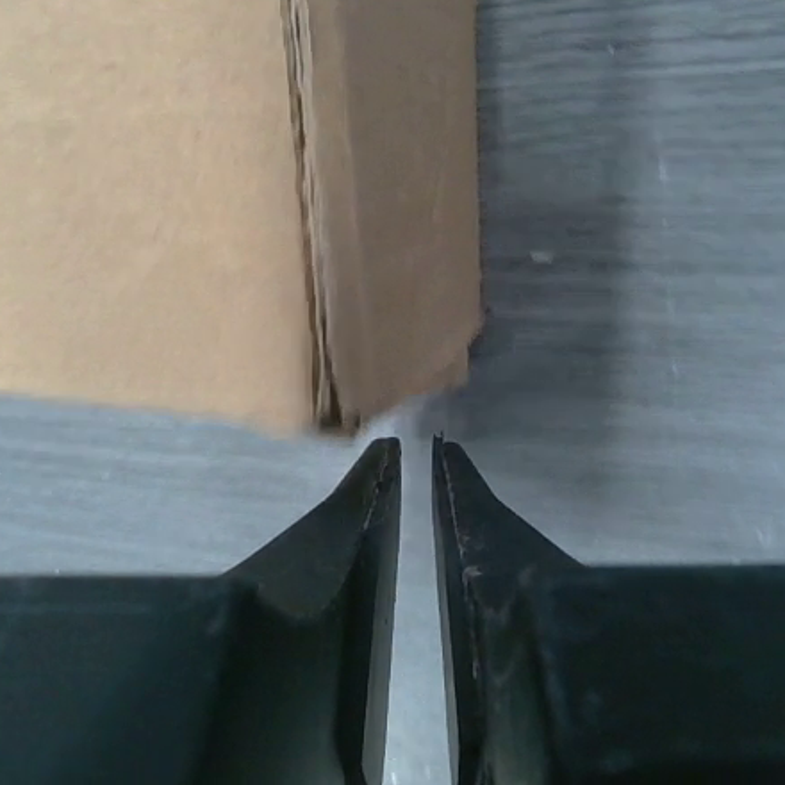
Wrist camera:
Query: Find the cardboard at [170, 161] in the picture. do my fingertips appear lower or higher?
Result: lower
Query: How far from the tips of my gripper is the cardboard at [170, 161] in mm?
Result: 76
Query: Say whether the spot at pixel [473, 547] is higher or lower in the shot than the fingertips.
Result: lower
